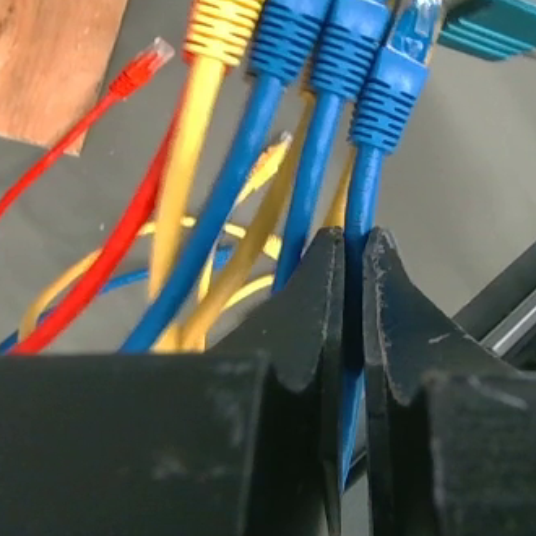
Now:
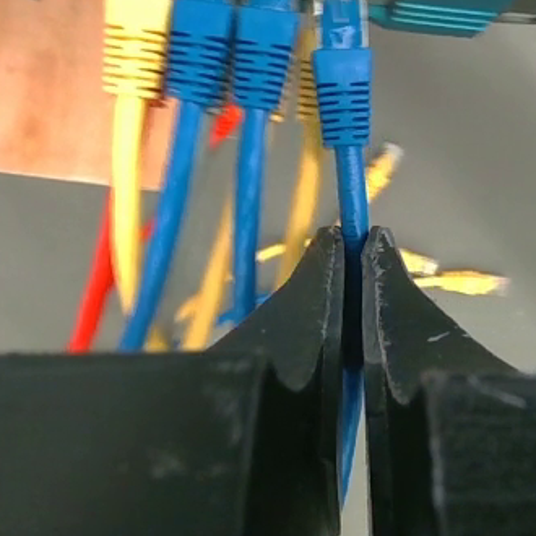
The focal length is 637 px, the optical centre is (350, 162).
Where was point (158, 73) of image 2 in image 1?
[248, 41]
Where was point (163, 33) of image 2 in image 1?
[261, 1]
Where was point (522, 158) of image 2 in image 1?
[405, 167]
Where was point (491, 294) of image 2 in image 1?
hidden
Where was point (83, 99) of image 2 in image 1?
out of view
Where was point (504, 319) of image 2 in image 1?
hidden
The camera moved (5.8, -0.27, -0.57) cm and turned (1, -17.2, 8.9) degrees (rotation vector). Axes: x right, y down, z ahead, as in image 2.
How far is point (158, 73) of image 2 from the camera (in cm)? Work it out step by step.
Match in image 1: (248, 41)
Lens distortion: small
Corrected for the turn = (248, 41) rotated by (-1, 17.2, -8.9) degrees = (423, 56)
Disparity in x = 423 - 158 = 265 px
Pixels from centre = 423 - 350 = 73 px
Depth = (focal length · move right - pixels from centre · move ahead) / disparity = (637 · 5.8 - 73 · (-0.57)) / 265 = (3694.6 - (-41.61)) / 265 = 3736.21 / 265 = 14.1 cm
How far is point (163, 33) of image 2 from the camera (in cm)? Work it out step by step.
Match in image 1: (261, 1)
Lens distortion: small
Corrected for the turn = (261, 1) rotated by (-1, 17.2, -8.9) degrees = (430, 14)
Disparity in x = 430 - 163 = 267 px
Pixels from centre = 430 - 350 = 80 px
Depth = (focal length · move right - pixels from centre · move ahead) / disparity = (637 · 5.8 - 80 · (-0.57)) / 267 = (3694.6 - (-45.6)) / 267 = 3740.2 / 267 = 14.0 cm
